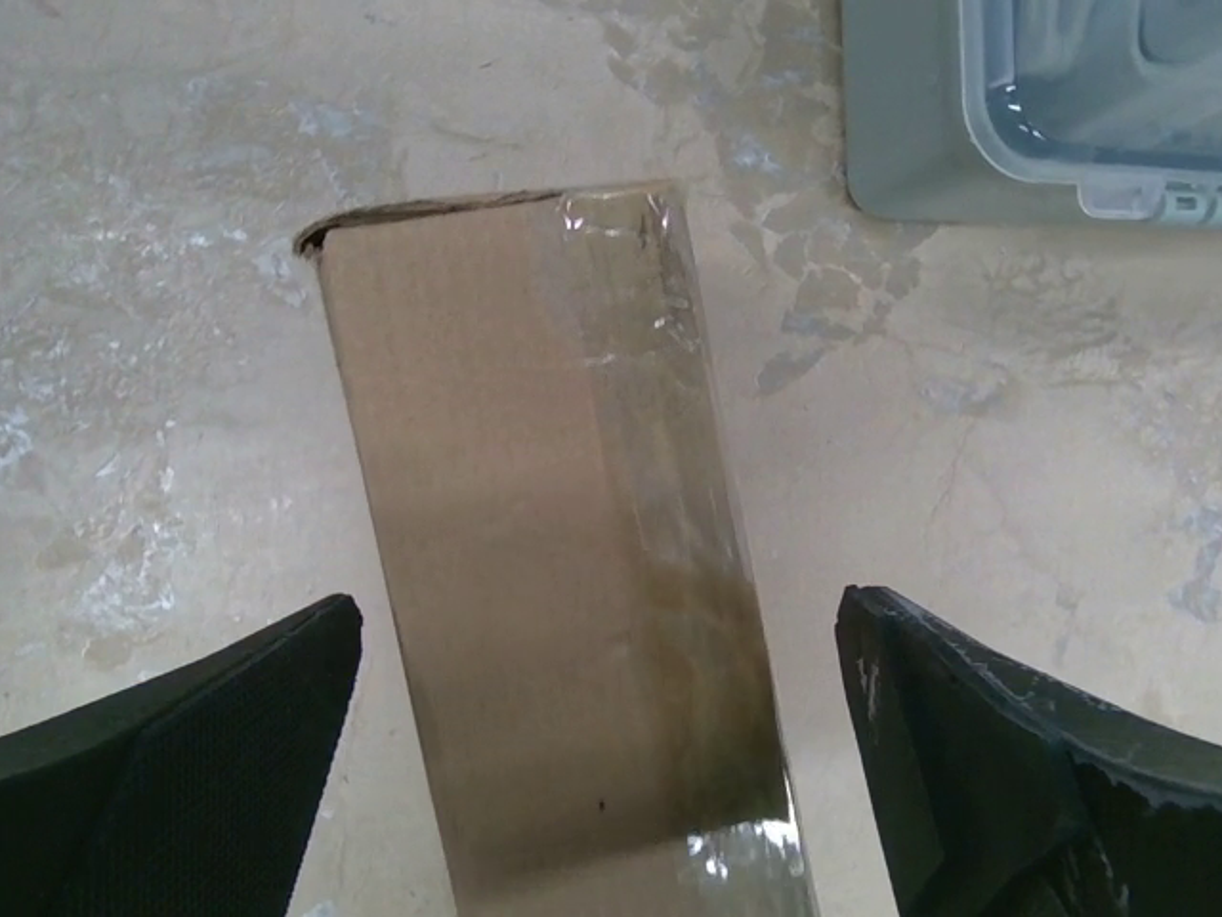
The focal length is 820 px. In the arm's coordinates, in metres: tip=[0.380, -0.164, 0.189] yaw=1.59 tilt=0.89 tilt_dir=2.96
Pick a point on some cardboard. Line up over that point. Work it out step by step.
Cardboard: pixel (514, 316)
Where the gripper would land: (610, 600)
Error right in the picture ≈ -0.018 m
Error up in the picture ≈ 0.048 m
Picture right, in the arm's axes = (cos(yaw), sin(yaw)) = (cos(1.59), sin(1.59)) = (-0.019, 1.000)
Picture up, in the arm's axes = (-sin(yaw), cos(yaw)) = (-1.000, -0.019)
Move = error right × picture right + error up × picture up = -0.018 × (-0.019, 1.000) + 0.048 × (-1.000, -0.019) = (-0.048, -0.019) m
Target = tip + move = (0.380, -0.164) + (-0.048, -0.019) = (0.332, -0.183) m
Length of the move = √((-0.048)² + (-0.019)²) = 0.052 m
Lined up already (within 0.02 m)? 0.052 ≥ 0.02, so no
